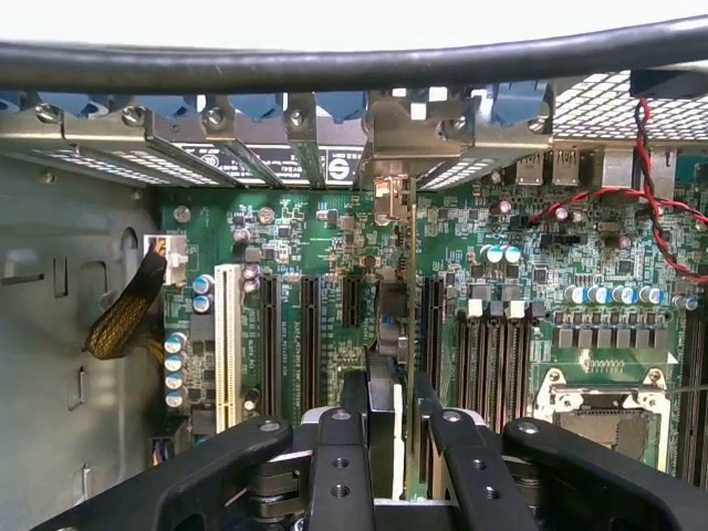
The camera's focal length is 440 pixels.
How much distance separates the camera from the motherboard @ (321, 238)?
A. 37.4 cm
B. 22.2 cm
B

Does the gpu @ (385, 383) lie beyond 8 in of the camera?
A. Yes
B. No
B

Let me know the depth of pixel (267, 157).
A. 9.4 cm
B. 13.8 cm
B

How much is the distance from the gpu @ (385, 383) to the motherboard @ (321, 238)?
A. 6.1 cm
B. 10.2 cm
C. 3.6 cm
B

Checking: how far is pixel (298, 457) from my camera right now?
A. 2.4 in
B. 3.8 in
B

